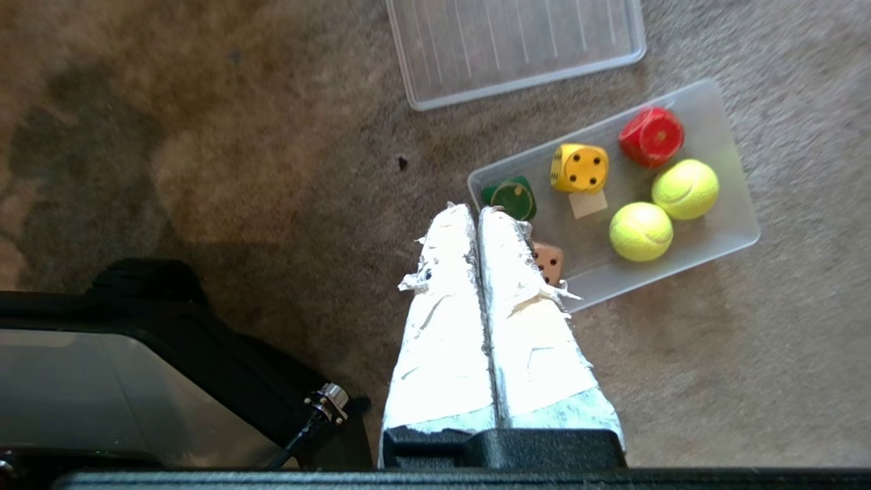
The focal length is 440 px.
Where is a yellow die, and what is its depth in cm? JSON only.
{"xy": [580, 168], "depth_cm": 47.4}
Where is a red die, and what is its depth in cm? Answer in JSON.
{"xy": [652, 137], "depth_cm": 47.0}
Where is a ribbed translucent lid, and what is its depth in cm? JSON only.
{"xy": [517, 41], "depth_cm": 50.6}
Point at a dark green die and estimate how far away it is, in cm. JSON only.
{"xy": [511, 196], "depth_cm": 48.0}
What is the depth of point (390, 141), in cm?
53.0
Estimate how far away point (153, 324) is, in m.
0.321
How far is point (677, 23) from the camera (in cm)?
48.7
